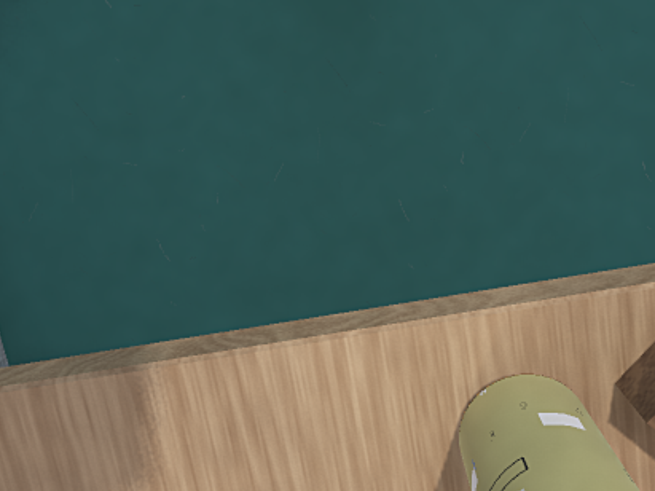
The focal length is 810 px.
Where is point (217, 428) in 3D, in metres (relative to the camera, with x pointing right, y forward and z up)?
(-0.044, 0.330, -0.074)

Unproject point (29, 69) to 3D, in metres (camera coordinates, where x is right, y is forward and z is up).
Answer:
(-0.409, 1.154, 0.242)

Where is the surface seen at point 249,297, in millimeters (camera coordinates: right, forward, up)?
(-115, 1214, -78)

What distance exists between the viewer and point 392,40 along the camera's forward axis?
1.126 m

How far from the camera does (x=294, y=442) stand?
33.0 cm

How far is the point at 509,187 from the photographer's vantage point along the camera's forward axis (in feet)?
3.819

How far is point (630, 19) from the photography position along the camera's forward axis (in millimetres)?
1107

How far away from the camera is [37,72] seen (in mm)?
1154

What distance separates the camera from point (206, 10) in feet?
3.699

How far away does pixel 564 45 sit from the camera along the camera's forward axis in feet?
3.669

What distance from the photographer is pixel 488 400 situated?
30.6cm

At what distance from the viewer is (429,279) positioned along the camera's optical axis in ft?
3.932
